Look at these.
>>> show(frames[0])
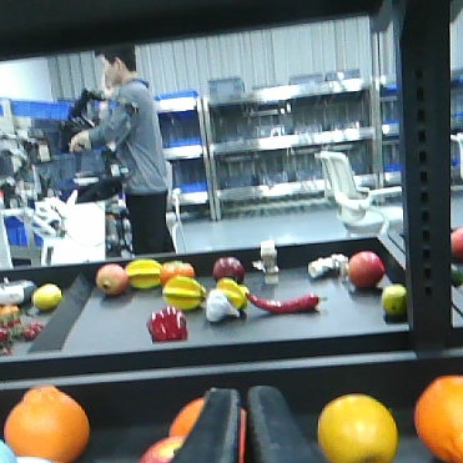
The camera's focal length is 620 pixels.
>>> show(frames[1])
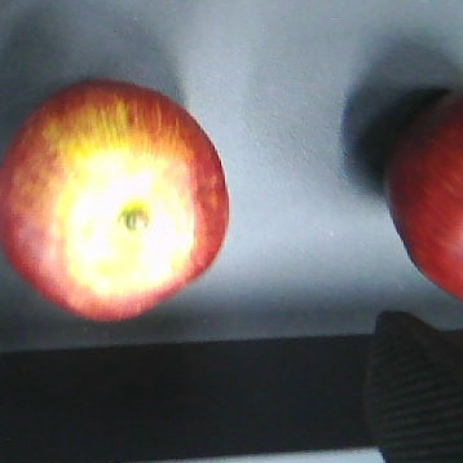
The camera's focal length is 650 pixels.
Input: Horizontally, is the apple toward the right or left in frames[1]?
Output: left
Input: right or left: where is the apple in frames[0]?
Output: right
